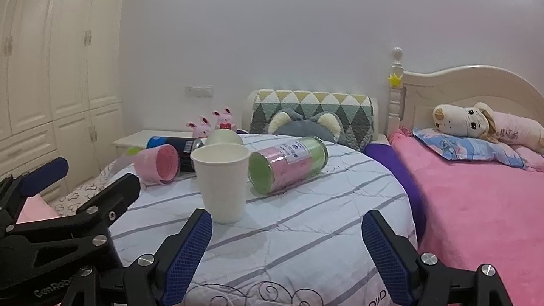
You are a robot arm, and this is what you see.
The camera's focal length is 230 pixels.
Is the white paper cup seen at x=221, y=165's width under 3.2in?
yes
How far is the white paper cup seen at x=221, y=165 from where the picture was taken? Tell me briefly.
Estimated at 9.5in.
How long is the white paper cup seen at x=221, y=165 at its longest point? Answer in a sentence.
It's 4.1in long.
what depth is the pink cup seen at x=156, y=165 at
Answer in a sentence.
That's 13.2in.
